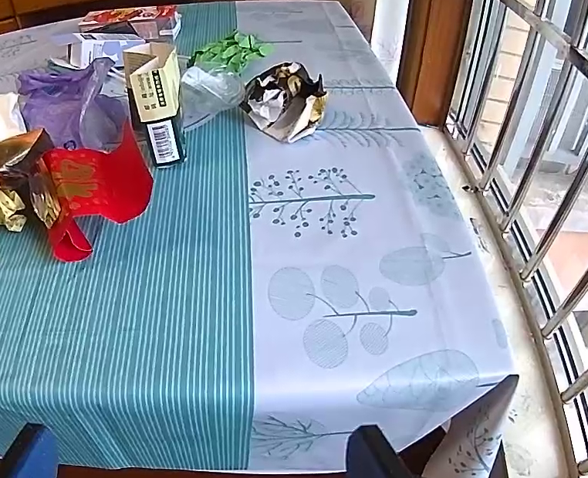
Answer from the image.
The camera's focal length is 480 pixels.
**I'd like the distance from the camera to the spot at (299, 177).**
42.3 centimeters

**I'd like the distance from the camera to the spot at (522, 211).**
85.9 centimeters

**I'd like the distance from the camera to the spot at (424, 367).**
30.7 centimeters

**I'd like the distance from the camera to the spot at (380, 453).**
10.2 centimeters

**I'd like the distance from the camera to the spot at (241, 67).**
53.7 centimeters

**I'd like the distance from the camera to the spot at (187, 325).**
31.1 centimeters

